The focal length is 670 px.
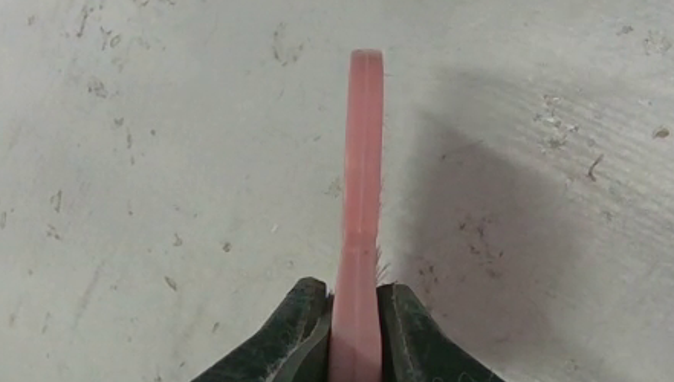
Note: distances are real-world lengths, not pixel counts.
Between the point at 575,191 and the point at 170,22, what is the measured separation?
0.267 m

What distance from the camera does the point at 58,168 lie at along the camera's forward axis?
0.450 metres

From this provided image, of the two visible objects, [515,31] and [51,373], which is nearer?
[515,31]

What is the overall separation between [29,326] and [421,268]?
0.286m

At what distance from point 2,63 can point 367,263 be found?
460 millimetres

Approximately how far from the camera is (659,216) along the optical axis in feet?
0.808

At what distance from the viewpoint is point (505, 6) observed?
295 millimetres

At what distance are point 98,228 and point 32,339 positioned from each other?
0.302 feet

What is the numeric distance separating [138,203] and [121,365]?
0.315 ft

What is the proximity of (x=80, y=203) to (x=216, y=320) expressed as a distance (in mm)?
140

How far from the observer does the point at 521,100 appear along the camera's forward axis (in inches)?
11.16

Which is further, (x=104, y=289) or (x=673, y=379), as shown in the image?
(x=104, y=289)

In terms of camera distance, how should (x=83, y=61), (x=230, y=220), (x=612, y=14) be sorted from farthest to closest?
(x=83, y=61)
(x=230, y=220)
(x=612, y=14)

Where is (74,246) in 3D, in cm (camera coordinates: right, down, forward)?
(-16.8, 3.6, 42.9)

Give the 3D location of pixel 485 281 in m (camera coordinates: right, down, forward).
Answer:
(0.063, 0.039, 0.280)

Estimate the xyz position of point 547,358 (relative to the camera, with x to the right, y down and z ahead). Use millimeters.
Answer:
(85, 67, 260)

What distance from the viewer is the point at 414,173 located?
30.6 cm

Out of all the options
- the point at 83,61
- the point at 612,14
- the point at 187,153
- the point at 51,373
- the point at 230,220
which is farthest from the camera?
the point at 83,61

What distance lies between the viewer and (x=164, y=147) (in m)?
0.399

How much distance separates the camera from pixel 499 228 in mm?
280

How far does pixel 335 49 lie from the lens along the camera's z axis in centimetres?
34.2

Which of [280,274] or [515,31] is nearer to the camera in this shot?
[515,31]

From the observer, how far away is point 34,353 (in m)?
0.436
